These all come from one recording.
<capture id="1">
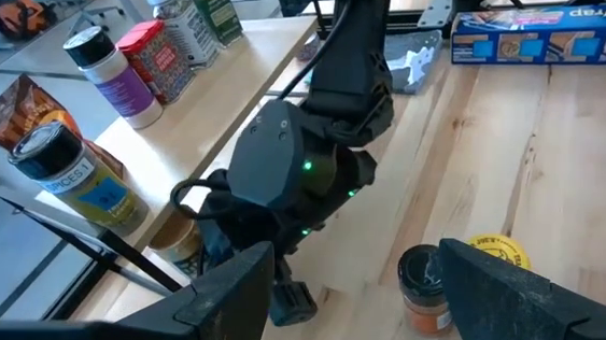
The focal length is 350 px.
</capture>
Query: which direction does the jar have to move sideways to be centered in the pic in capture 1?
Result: Left.
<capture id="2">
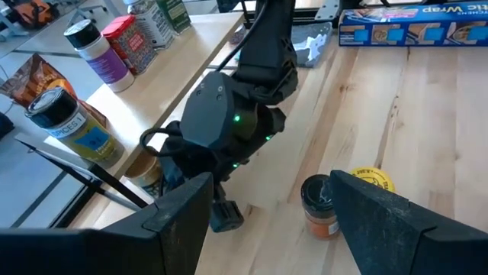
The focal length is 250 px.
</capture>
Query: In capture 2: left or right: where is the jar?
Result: Right.
